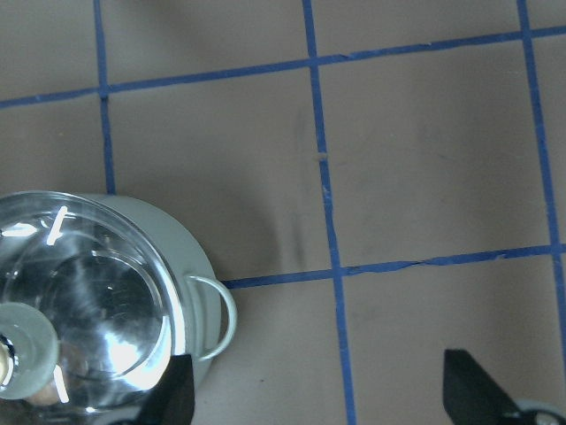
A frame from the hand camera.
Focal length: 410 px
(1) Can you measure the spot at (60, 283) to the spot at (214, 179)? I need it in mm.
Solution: 185 millimetres.
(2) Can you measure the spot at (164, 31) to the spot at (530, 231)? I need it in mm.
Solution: 463 millimetres.
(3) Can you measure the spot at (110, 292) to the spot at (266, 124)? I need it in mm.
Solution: 238 millimetres.
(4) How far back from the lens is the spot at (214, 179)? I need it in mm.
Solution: 461 millimetres.
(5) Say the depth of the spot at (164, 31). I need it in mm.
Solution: 467 millimetres.
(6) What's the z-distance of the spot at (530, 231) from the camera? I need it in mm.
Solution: 447 millimetres.
